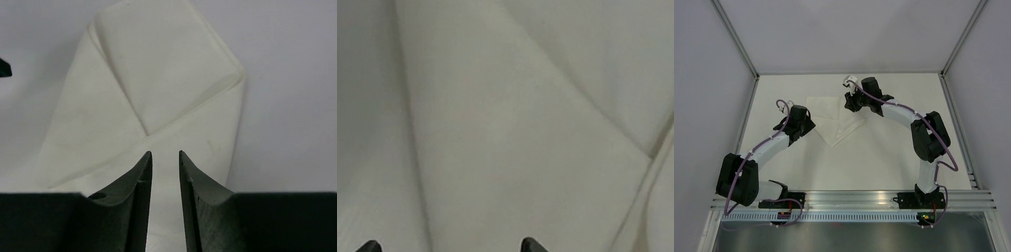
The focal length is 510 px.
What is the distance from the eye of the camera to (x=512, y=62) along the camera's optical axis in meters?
0.235

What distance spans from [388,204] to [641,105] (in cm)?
14.2

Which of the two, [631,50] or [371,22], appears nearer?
[371,22]

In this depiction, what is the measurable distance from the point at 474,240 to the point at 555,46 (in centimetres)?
9.7

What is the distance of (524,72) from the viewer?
0.783ft

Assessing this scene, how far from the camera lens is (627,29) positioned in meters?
0.265

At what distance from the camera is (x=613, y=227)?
276 mm

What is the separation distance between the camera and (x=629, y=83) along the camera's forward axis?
0.269 metres

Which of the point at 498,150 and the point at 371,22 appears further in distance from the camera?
the point at 498,150

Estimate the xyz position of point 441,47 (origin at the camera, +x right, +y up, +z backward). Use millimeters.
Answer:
(-27, 32, -217)

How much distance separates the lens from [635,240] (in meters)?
0.285

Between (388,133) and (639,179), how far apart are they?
5.58 inches

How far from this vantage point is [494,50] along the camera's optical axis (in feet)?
0.756

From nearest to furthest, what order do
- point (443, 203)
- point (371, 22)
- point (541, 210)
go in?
point (371, 22) < point (443, 203) < point (541, 210)

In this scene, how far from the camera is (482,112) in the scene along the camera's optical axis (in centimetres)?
23.0

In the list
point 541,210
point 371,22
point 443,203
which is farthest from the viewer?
point 541,210

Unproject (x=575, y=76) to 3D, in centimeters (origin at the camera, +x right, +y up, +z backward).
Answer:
(3.3, 2.3, -25.2)

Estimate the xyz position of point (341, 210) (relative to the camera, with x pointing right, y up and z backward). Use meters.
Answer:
(-0.067, -0.034, -0.202)

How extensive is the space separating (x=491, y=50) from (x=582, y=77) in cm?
5.0

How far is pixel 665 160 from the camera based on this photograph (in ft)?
0.948

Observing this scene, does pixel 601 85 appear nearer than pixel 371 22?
No

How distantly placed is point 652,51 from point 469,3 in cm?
10.5

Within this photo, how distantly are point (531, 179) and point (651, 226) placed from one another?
87 millimetres
